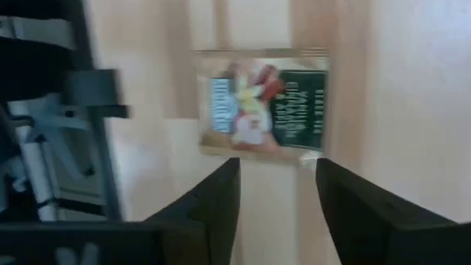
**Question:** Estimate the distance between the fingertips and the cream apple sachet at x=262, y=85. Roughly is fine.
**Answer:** 5 centimeters

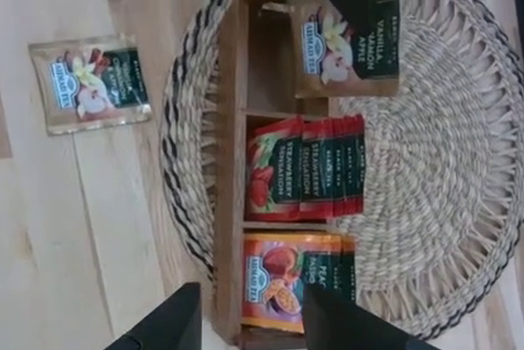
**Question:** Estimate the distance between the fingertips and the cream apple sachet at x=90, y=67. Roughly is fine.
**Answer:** 25 centimeters

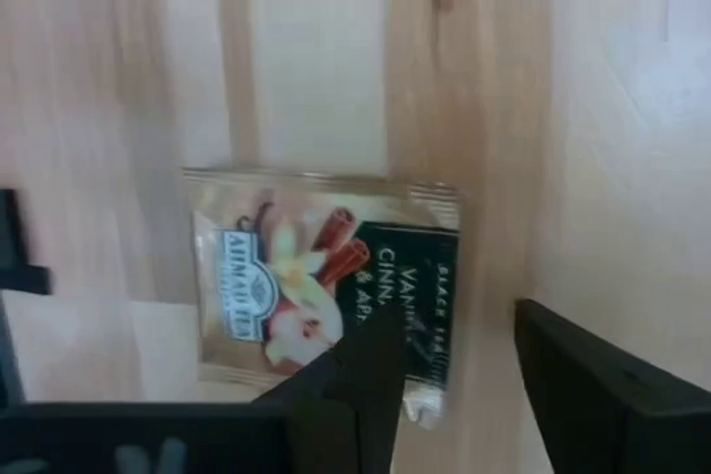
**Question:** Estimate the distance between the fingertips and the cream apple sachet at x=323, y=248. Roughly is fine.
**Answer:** 4 centimeters

